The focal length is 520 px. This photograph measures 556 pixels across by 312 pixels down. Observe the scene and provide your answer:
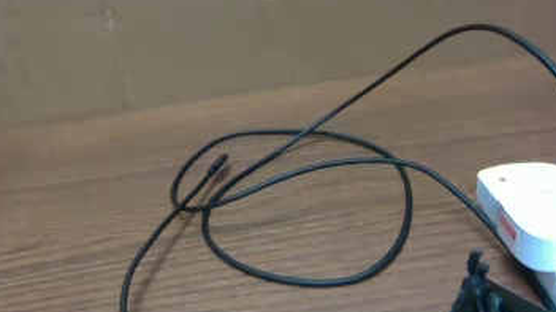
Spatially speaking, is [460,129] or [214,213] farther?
[460,129]

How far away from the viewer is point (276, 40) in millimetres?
610

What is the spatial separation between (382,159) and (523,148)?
0.371 ft

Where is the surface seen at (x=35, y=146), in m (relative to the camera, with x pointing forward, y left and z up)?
(0.576, 0.286, 0.010)

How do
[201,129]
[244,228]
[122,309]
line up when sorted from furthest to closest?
1. [201,129]
2. [244,228]
3. [122,309]

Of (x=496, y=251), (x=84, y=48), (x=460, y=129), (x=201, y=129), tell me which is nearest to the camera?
(x=496, y=251)

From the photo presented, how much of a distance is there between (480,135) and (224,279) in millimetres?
265

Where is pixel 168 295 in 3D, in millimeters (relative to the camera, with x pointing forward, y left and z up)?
(353, 75, -95)

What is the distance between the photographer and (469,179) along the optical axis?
42.7 cm

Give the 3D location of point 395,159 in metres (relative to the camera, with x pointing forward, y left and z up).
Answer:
(0.456, -0.097, -0.002)

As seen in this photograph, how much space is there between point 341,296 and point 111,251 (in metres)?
0.181

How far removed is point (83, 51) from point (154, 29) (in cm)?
9.5

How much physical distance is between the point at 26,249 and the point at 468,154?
0.378m

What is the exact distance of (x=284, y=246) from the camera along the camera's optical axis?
15.10 inches

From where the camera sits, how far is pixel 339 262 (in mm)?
366

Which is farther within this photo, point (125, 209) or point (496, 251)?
point (125, 209)

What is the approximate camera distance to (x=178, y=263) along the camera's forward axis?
0.380 m

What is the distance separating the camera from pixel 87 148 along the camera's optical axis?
0.559m

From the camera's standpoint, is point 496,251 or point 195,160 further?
point 195,160

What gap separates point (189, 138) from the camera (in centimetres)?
54.6

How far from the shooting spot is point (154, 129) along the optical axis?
57.7cm

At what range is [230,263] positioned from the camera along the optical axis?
37.3 cm

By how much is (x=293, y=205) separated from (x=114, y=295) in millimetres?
155
